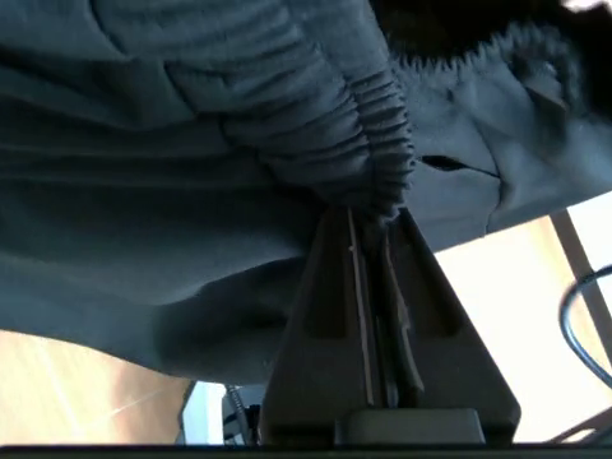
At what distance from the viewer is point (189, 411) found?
1.124m

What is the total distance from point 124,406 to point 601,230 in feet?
4.885

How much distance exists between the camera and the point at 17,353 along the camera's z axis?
1.136 m

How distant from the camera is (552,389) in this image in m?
1.351

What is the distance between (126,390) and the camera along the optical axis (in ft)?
3.798

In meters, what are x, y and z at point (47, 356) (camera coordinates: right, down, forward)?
(-0.691, 0.341, 1.145)

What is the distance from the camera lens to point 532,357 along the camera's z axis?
135.7cm

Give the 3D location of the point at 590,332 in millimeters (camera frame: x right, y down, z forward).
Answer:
(978, 353, 1353)

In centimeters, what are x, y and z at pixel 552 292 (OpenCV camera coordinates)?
(87.2, 22.3, 140.7)

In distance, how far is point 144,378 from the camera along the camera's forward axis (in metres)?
1.166

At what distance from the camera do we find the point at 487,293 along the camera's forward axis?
1365 mm

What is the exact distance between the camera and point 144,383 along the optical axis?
1166 mm

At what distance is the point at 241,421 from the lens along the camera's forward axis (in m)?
1.051
